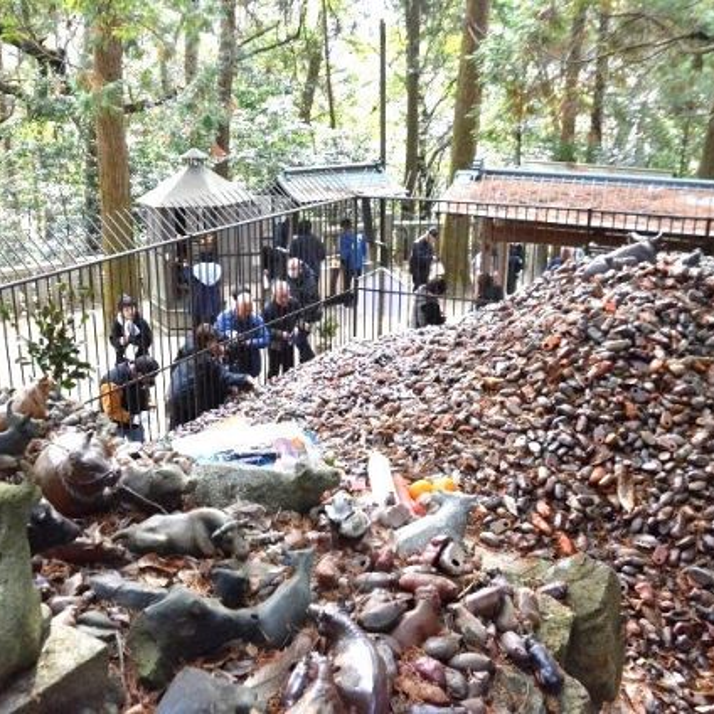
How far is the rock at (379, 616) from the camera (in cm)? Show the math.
Edge pixels: (358, 621), (407, 607)
Real span: about 13.7 cm
Span in pixels = sqrt((407 - 358)^2 + (621 - 607)^2) = 51 px
Focal length: about 840 px
Depth = focal length * real span / span in pixels = 840 * 13.7 / 51 = 225.6 cm
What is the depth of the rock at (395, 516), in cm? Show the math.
Edge pixels: (374, 520), (412, 513)
Real span: about 14.9 cm
Span in pixels = sqrt((412 - 374)^2 + (520 - 513)^2) = 39 px
Depth = focal length * real span / span in pixels = 840 * 14.9 / 39 = 320.9 cm
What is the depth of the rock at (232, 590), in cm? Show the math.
Edge pixels: (230, 568), (230, 607)
Real span: about 10.5 cm
Span in pixels = 607 - 568 = 39 px
Depth = focal length * real span / span in pixels = 840 * 10.5 / 39 = 226.2 cm
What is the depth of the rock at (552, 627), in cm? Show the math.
Edge pixels: (539, 592), (561, 663)
Real span: about 23.3 cm
Span in pixels = sqrt((561 - 539)^2 + (663 - 592)^2) = 74 px
Depth = focal length * real span / span in pixels = 840 * 23.3 / 74 = 264.5 cm
